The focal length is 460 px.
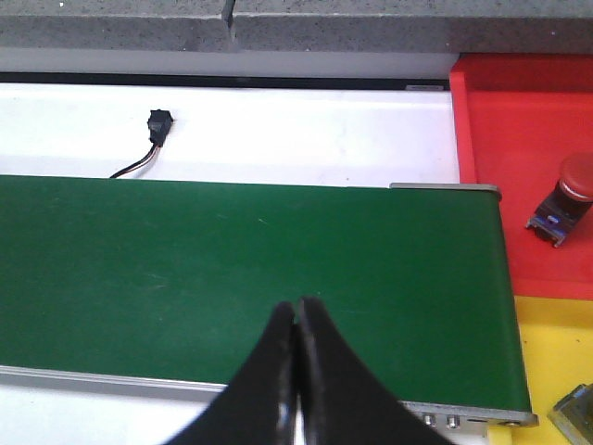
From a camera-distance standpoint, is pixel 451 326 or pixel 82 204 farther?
pixel 82 204

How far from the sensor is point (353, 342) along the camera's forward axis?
0.282 meters

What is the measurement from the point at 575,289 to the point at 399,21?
25.8 cm

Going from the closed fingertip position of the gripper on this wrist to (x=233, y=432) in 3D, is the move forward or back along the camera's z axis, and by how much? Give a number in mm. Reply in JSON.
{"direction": "back", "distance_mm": 53}

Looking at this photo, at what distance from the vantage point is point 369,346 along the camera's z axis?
280 millimetres

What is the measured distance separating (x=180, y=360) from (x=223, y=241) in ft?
0.277

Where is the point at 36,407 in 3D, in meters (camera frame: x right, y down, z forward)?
(-0.191, 0.145, 0.342)

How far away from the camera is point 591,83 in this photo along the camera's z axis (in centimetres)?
44.8

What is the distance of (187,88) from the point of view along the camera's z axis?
0.509 metres

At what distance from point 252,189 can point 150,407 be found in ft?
0.578

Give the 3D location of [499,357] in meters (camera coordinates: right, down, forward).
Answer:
(0.122, 0.086, 0.271)

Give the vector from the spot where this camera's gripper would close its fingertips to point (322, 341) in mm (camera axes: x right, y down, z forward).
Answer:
(3, -6, -25)

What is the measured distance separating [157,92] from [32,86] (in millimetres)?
151

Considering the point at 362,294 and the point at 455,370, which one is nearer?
the point at 455,370

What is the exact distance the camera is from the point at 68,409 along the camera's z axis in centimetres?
34.0

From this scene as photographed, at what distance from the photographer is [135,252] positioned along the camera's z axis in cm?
32.7

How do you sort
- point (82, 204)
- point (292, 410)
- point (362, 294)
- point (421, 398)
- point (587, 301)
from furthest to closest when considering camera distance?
point (82, 204), point (587, 301), point (362, 294), point (421, 398), point (292, 410)

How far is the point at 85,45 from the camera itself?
18.40 inches

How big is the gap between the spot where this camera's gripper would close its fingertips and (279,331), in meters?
0.022

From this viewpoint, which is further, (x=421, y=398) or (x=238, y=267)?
(x=238, y=267)

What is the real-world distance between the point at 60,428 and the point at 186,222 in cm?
17.4

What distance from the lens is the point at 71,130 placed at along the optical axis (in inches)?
19.24

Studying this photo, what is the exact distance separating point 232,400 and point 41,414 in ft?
1.121

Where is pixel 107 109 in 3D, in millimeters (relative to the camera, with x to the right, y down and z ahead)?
(-202, -111, 500)

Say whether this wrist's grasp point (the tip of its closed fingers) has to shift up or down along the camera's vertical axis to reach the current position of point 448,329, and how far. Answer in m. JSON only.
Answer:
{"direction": "down", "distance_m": 0.040}

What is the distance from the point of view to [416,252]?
309 mm

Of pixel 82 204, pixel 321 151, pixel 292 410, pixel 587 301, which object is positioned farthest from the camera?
pixel 321 151
